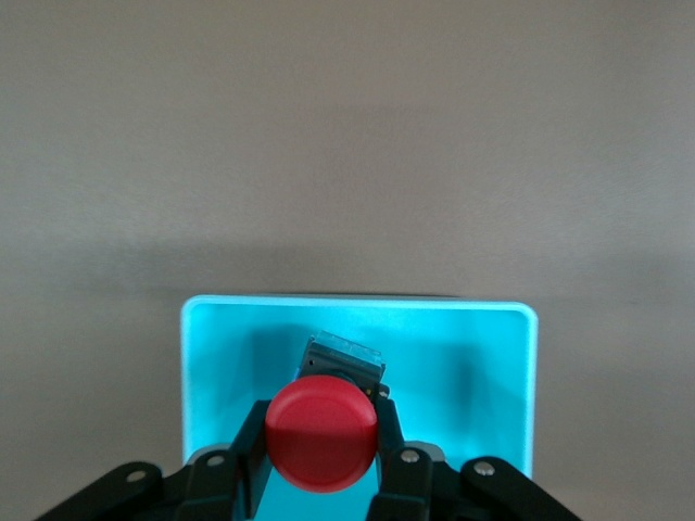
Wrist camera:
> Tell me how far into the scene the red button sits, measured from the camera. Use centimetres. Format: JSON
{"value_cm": 13.8}
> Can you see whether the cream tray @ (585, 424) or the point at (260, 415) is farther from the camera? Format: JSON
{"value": null}
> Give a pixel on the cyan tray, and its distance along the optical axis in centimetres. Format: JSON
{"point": [217, 358], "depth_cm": 20.7}
